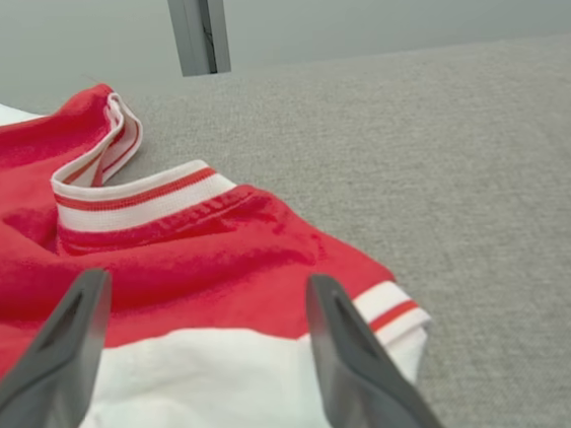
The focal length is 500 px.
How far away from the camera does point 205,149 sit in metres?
0.24

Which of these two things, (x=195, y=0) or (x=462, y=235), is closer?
(x=462, y=235)

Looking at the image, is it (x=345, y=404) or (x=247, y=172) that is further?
(x=247, y=172)

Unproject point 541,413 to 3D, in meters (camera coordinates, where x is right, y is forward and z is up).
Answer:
(0.064, 0.130, -0.050)

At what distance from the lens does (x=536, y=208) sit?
0.638 feet

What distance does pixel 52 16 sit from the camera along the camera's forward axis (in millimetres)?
595

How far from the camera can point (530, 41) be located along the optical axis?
34.0 cm

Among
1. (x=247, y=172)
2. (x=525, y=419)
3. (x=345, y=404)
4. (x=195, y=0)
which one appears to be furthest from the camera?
(x=195, y=0)

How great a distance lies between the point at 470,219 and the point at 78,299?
0.14 meters

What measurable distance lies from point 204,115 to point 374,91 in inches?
3.72

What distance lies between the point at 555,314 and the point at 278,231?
0.09 m

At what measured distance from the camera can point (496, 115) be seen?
25.3cm

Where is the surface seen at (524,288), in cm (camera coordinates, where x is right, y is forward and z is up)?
(7.3, 16.3, -2.3)

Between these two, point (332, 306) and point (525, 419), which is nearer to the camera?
point (332, 306)

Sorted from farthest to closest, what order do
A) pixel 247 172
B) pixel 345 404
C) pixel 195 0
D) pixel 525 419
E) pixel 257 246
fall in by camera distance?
pixel 195 0 → pixel 247 172 → pixel 257 246 → pixel 525 419 → pixel 345 404

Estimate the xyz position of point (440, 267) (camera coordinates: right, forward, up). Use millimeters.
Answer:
(50, 171, -18)

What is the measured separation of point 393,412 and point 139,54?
0.63m

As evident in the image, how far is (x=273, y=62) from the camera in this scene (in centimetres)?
63.4

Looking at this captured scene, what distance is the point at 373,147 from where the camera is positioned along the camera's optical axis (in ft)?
0.77

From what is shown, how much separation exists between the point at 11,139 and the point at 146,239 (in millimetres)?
120

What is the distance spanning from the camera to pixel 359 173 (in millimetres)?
218

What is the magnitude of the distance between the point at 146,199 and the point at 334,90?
0.16 m

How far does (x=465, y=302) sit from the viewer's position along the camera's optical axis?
159 millimetres
